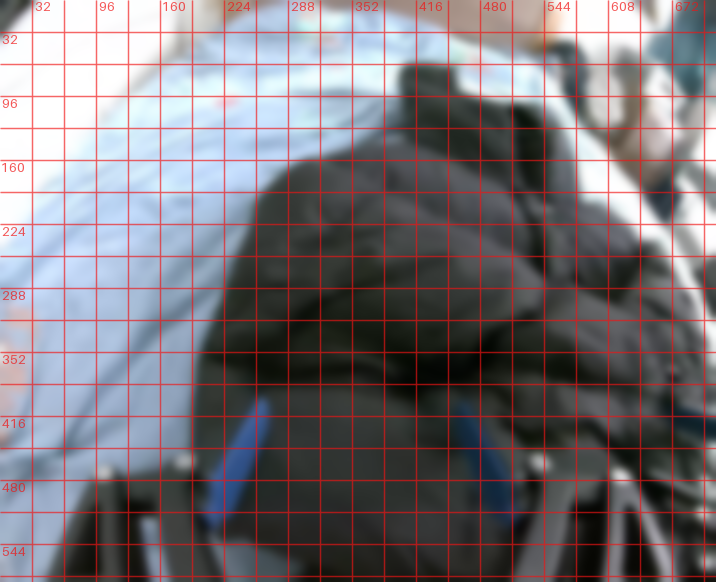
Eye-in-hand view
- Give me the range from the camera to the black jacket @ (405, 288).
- 14.9 cm
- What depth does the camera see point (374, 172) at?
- 22.3 cm
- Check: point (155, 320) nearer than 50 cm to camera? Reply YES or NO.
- YES
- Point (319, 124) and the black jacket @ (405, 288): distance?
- 35.0 cm
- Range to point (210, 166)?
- 31.4 cm
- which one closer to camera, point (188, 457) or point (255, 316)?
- point (188, 457)
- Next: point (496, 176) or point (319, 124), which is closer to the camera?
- point (496, 176)
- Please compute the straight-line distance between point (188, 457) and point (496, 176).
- 32.8 cm
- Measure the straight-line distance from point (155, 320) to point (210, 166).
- 20.4 cm
